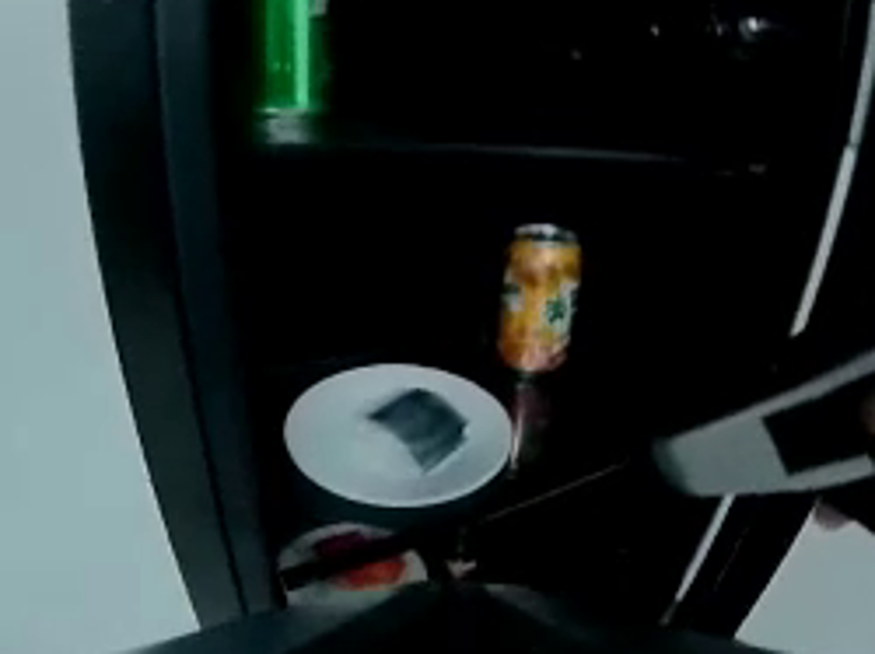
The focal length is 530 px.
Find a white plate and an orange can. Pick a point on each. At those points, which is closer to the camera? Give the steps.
White plate: at (337, 449), depth ≈ 31.4 cm
Orange can: at (540, 260), depth ≈ 38.7 cm
Compare the depths: 31.4 < 38.7
Closer: white plate
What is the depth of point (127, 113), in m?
0.107
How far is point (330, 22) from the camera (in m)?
0.241
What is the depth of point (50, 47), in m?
0.316
